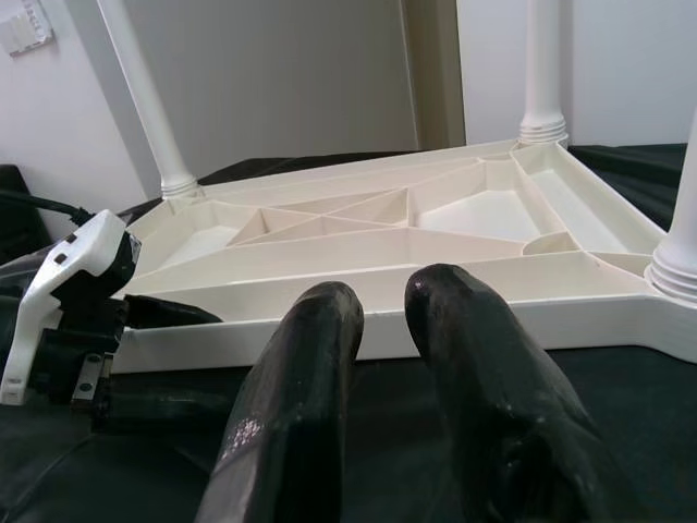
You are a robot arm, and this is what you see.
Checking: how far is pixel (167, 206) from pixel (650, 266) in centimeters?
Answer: 47.1 cm
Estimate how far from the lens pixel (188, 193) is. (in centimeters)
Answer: 54.6 cm
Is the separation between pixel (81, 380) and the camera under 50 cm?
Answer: yes
